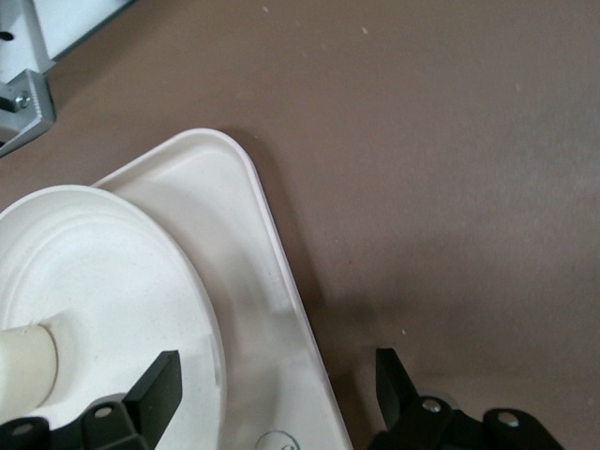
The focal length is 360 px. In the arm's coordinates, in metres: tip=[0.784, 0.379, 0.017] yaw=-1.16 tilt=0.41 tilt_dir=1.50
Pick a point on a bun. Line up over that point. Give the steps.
Bun: at (23, 367)
Going straight down, the gripper lands at: (288, 352)
Error right in the picture ≈ -0.157 m
Error up in the picture ≈ -0.015 m
Picture right, in the arm's axes = (cos(yaw), sin(yaw)) = (cos(-1.16), sin(-1.16)) = (0.399, -0.917)
Picture up, in the arm's axes = (-sin(yaw), cos(yaw)) = (0.917, 0.399)
Move = error right · picture right + error up · picture up = -0.157 · (0.399, -0.917) + (-0.015) · (0.917, 0.399) = (-0.076, 0.138) m
New position = tip + move = (0.784, 0.379) + (-0.076, 0.138) = (0.708, 0.517) m
Distance to move = √((-0.076)² + 0.138²) = 0.158 m
Lined up already (within 0.02 m)? 0.158 ≥ 0.02, so no
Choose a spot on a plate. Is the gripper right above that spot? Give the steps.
Plate: at (104, 282)
Going straight down, the gripper lands at: (288, 352)
Error right in the picture ≈ -0.116 m
Error up in the picture ≈ 0.032 m
Picture right, in the arm's axes = (cos(yaw), sin(yaw)) = (cos(-1.16), sin(-1.16)) = (0.399, -0.917)
Picture up, in the arm's axes = (-sin(yaw), cos(yaw)) = (0.917, 0.399)
Move = error right · picture right + error up · picture up = -0.116 · (0.399, -0.917) + 0.032 · (0.917, 0.399) = (-0.017, 0.119) m
New position = tip + move = (0.784, 0.379) + (-0.017, 0.119) = (0.767, 0.498) m
Distance to move = √((-0.017)² + 0.119²) = 0.120 m
Lined up (within 0.02 m)? 0.120 ≥ 0.02, so no
